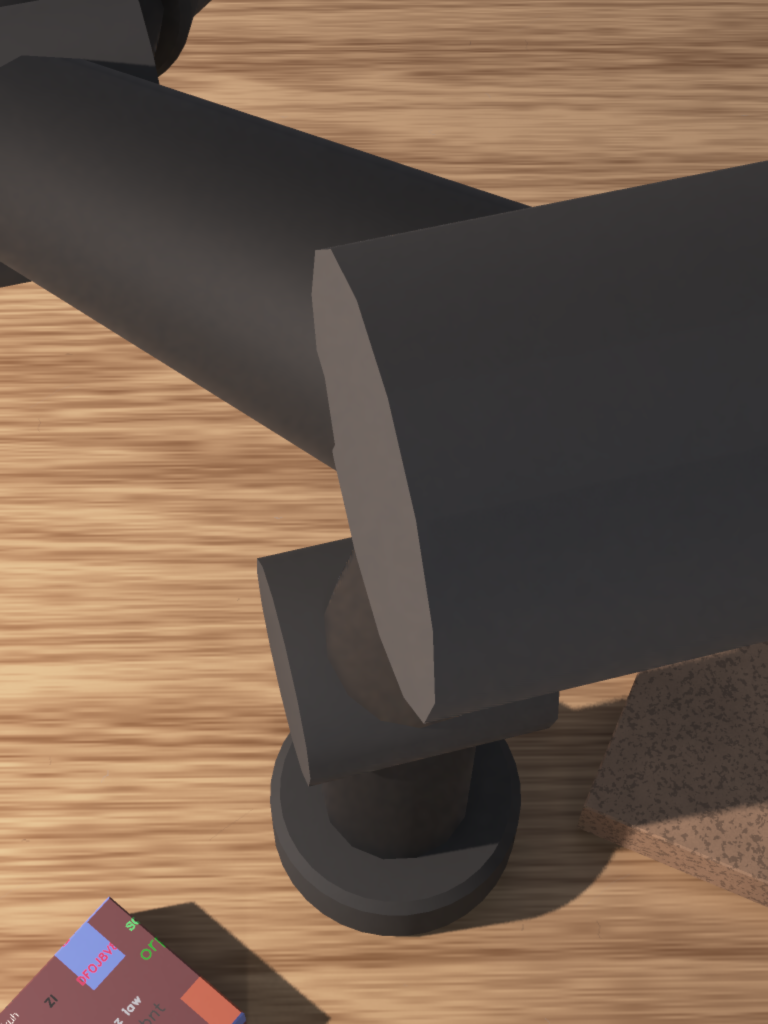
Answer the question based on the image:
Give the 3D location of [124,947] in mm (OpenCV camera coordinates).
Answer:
(-98, 164, 655)

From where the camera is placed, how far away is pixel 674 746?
2.298 ft

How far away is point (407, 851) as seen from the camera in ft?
2.158

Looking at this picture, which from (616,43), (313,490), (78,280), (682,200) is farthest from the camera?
(616,43)

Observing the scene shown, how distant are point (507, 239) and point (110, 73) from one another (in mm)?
207

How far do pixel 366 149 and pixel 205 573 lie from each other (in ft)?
0.842

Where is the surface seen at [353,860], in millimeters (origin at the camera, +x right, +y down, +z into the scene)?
(-12, 133, 664)

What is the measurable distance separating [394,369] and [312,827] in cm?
45.8

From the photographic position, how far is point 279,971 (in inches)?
26.65

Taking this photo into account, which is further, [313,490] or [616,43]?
[616,43]

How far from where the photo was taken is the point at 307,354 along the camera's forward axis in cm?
29.9

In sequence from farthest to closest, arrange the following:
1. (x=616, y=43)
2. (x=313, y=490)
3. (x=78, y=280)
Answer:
(x=616, y=43), (x=313, y=490), (x=78, y=280)

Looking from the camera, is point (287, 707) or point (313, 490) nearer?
point (287, 707)

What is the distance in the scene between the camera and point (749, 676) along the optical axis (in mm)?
717

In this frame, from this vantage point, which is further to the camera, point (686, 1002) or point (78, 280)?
point (686, 1002)

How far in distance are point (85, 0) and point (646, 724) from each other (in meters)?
0.376

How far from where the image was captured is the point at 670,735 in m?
0.703

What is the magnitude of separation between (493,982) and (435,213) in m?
0.450

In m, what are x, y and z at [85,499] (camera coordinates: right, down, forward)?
(-0.135, -0.006, 0.783)

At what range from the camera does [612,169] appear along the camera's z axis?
88.6 centimetres

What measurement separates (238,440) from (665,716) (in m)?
0.235

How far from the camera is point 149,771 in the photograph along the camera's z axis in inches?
28.26

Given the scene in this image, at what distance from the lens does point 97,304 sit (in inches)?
15.12
